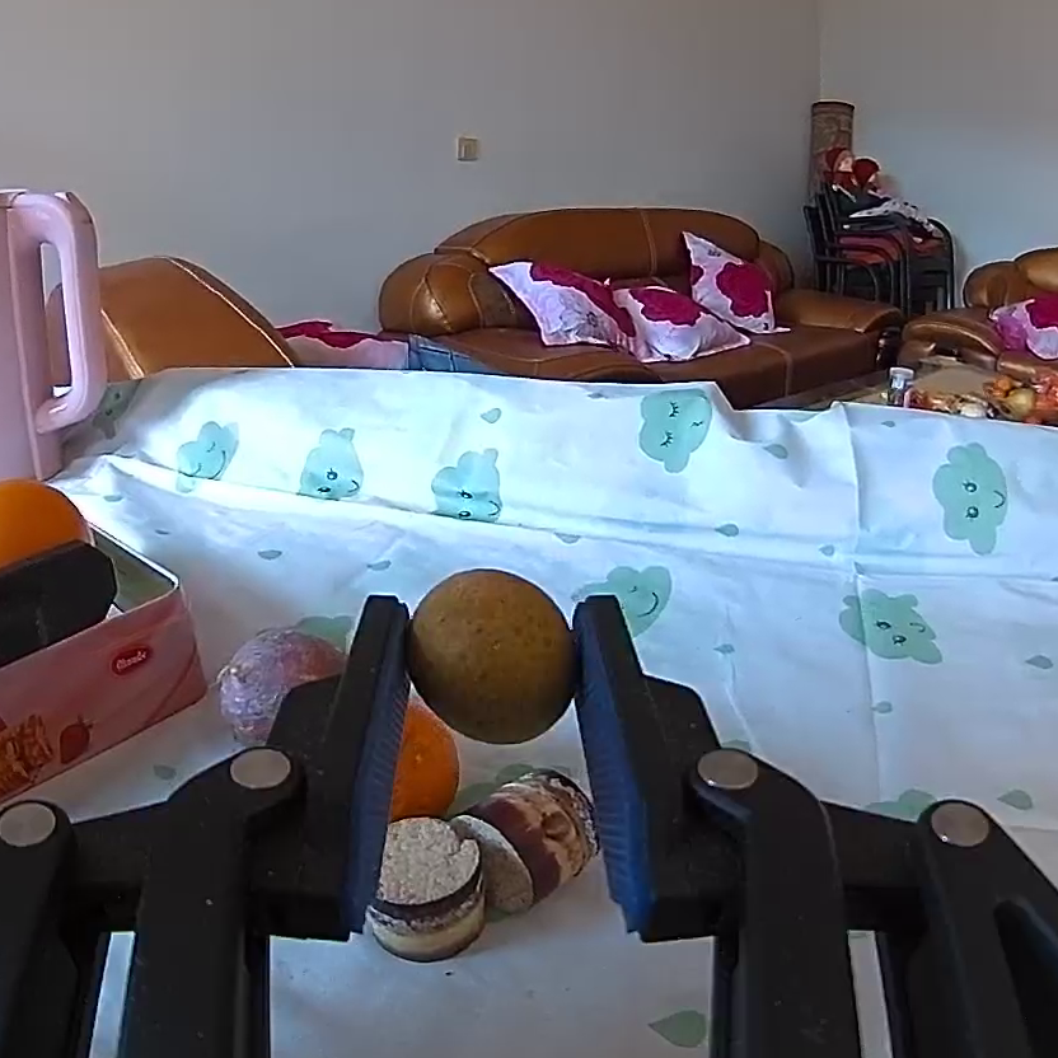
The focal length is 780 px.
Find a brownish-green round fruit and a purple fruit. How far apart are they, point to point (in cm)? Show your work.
Brownish-green round fruit: pixel (491, 645), depth ≈ 10.8 cm
Purple fruit: pixel (272, 663), depth ≈ 23.5 cm
Gap across the image ≈ 8.3 cm
Depth gap = 23.5 - 10.8 = 12.7 cm
Distance = √(gap across the image² + depth gap²) = √(8.3² + 12.7²) = 15.2 cm
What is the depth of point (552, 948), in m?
0.17
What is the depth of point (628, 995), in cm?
15.5
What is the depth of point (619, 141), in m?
3.29
